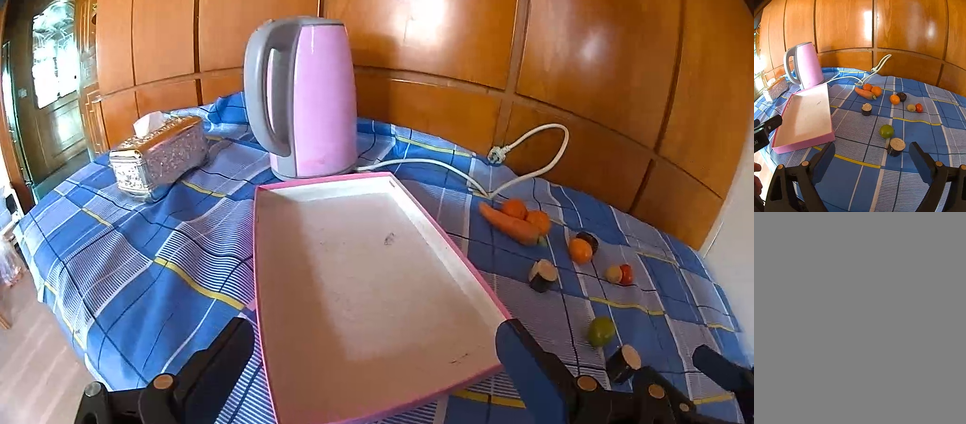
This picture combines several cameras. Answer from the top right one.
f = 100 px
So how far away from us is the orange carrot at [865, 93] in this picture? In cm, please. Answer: 34.9 cm
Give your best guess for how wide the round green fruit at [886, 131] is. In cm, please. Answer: 3.5 cm
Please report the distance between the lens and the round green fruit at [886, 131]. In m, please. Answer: 0.225 m
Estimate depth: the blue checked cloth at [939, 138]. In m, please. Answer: 0.225 m
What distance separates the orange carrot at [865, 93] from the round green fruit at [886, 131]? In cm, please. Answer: 17.5 cm
